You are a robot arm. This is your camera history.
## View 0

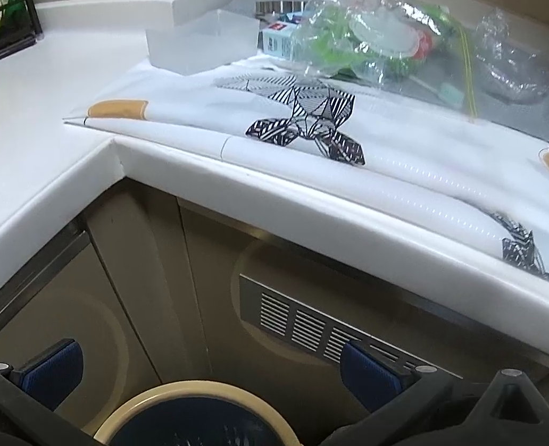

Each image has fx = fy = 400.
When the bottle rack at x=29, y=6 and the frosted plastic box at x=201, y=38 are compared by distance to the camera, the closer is the frosted plastic box.
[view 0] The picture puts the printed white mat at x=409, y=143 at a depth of 27.6 centimetres.
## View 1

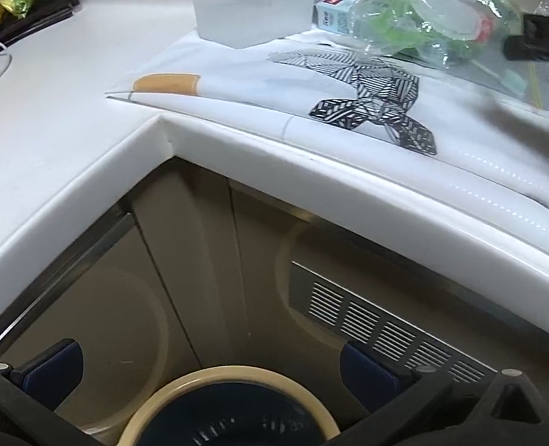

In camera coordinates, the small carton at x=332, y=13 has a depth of 35.0 centimetres.
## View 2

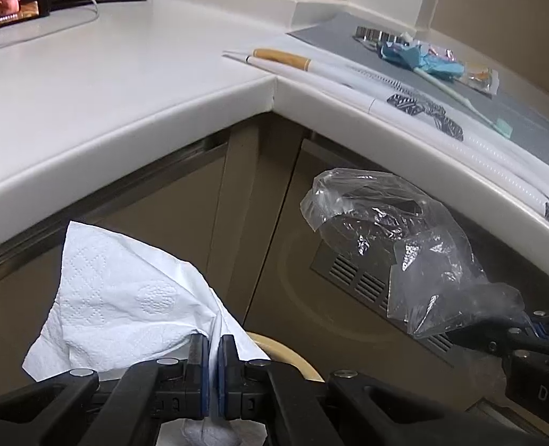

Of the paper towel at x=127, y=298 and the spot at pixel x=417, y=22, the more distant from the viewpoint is the spot at pixel x=417, y=22.
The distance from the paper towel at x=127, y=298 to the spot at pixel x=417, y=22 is 76.9 centimetres.
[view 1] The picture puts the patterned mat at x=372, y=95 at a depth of 26.3 centimetres.
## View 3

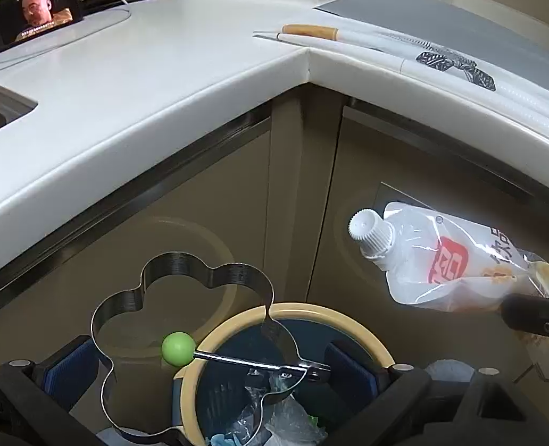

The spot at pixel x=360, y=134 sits 43.4 centimetres from the camera.
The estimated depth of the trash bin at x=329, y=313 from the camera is 55.8 centimetres.
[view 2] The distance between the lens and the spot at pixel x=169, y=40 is 43.4 centimetres.
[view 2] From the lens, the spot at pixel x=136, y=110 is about 27.3 centimetres away.
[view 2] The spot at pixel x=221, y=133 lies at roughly 37.6 centimetres from the camera.
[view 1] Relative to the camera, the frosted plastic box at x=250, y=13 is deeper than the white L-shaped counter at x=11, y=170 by 10.0 centimetres.
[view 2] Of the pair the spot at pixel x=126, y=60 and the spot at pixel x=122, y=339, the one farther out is the spot at pixel x=126, y=60.
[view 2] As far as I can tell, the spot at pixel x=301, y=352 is 58.9 centimetres from the camera.
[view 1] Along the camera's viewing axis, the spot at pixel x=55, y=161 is 25.6 centimetres out.
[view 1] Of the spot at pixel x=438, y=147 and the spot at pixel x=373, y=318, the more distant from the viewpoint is the spot at pixel x=373, y=318.
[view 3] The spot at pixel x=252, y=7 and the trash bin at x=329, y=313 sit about 47.2 centimetres from each other.
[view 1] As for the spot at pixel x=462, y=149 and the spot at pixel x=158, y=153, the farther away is the spot at pixel x=158, y=153.
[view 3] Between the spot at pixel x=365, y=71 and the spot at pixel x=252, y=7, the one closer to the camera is the spot at pixel x=365, y=71.
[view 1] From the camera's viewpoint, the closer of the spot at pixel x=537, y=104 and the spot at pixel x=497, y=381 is the spot at pixel x=497, y=381.
